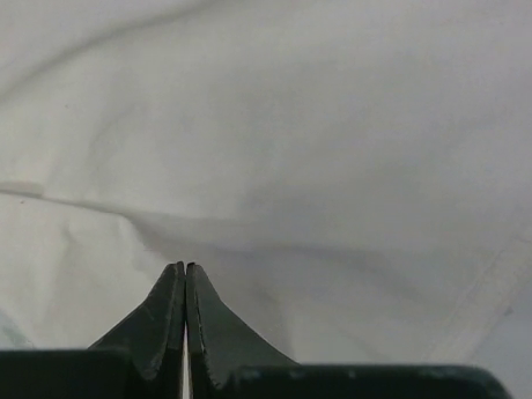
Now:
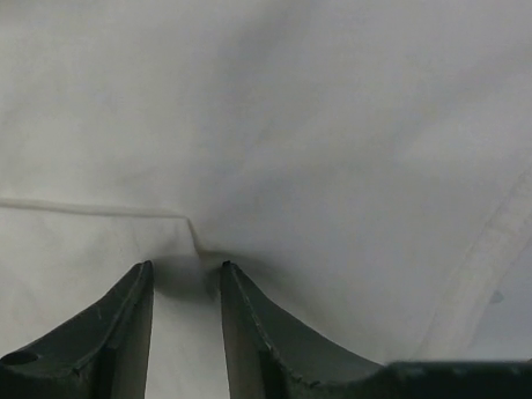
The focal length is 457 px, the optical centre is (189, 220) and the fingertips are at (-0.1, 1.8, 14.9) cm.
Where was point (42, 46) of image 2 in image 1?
[136, 77]
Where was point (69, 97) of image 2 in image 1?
[153, 119]
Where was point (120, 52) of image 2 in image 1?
[198, 85]
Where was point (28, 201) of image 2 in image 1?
[107, 203]
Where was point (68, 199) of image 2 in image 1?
[141, 203]
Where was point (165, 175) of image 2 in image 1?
[225, 186]
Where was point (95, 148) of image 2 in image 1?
[169, 161]
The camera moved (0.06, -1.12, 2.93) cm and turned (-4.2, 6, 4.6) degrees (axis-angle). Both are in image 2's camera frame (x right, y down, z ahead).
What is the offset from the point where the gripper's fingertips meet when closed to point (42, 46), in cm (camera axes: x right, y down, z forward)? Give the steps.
In image 1: (136, 77)
Lens distortion: small
Corrected for the turn = (136, 77) rotated by (4.2, -6, -4.6) degrees = (71, 43)
Parallax in x = 71 - 42 = 29 px
Pixels from centre = 71 - 189 = -118 px
Depth = (focal length * move right - pixels from centre * move ahead) / parallax = (457 * 0.06 - (-118) * 2.93) / 29 = (27.42 - (-345.74)) / 29 = 373.16 / 29 = 12.9 cm
Right of the camera = (x - centre x) * depth / focal length = (42 - 189) * 12.9 / 457 = -4.1 cm
Down from the camera = (y - centre y) * depth / focal length = (46 - 220) * 12.9 / 457 = -4.9 cm
Offset = (right, down, depth) - fingertips = (-4.1, -4.9, 12.9) - (-0.1, 1.8, 14.9) = (-4.0, -6.7, -2.0) cm
If I closed now, would that point be between the fingertips? no
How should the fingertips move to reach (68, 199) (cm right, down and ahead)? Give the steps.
In image 1: (141, 203)
Lens distortion: small
Corrected for the turn = (141, 203) rotated by (4.2, -6, -4.6) degrees = (89, 175)
Parallax in y = 175 - 199 = -24 px
Pixels from centre = 175 - 220 = -45 px
Depth = (focal length * move down - pixels from centre * move ahead) / parallax = (457 * (-1.12) - (-45) * 2.93) / (-24) = (-511.84 - (-131.85)) / (-24) = -379.99 / (-24) = 15.8 cm
Right of the camera = (x - centre x) * depth / focal length = (68 - 189) * 15.8 / 457 = -4.2 cm
Down from the camera = (y - centre y) * depth / focal length = (199 - 220) * 15.8 / 457 = -0.7 cm
Offset = (right, down, depth) - fingertips = (-4.2, -0.7, 15.8) - (-0.1, 1.8, 14.9) = (-4.1, -2.5, 0.9) cm
If I closed now, would that point be between the fingertips? no
